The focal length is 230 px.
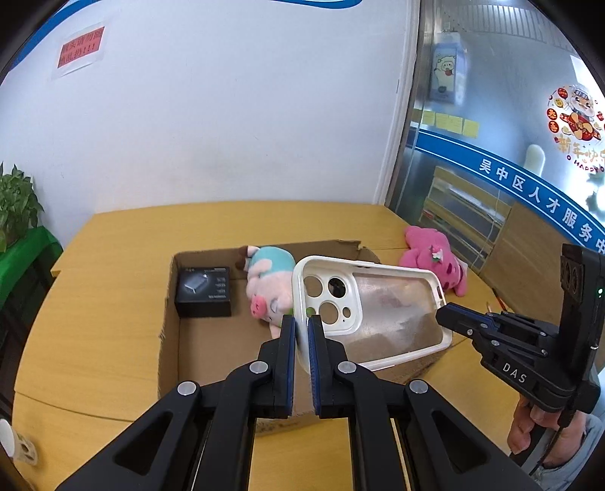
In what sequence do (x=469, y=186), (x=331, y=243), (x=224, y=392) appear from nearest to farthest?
(x=224, y=392) → (x=331, y=243) → (x=469, y=186)

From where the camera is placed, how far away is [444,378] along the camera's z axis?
0.349 metres

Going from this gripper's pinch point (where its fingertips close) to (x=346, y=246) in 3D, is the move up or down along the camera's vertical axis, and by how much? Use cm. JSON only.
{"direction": "up", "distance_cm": 6.9}

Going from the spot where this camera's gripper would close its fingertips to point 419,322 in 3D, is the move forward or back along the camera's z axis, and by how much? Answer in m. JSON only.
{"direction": "forward", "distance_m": 0.021}

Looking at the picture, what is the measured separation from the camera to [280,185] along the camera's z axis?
922 mm

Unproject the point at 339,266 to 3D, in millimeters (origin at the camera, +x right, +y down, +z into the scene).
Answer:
(28, 4, 158)

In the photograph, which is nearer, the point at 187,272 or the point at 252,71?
the point at 187,272

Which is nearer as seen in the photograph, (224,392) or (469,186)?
(224,392)

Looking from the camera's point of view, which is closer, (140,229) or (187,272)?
(187,272)

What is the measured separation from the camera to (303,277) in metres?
0.145

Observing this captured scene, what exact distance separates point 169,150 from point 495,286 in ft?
4.298

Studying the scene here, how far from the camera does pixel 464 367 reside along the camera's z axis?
0.368 metres

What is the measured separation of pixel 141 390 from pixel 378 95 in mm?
1224

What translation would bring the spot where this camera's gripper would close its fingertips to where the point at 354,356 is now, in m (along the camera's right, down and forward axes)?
(0.036, 0.027, 0.008)

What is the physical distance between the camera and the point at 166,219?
702 mm

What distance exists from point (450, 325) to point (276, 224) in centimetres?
66.5

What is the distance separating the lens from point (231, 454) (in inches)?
1.55

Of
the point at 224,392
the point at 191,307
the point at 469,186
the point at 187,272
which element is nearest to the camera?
the point at 224,392

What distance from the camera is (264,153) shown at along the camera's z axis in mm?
824

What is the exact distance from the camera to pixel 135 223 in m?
0.656

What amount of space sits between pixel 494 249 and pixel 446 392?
0.616 m

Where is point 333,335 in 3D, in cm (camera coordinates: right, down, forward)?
(2.3, 4.9, 14.6)

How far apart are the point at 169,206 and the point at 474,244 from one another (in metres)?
1.207

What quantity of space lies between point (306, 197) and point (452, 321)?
0.900 meters

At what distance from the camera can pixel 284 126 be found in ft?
2.559

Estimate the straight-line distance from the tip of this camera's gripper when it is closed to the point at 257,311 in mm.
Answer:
259

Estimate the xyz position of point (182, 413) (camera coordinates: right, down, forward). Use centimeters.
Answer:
(-3.4, 4.5, 5.1)
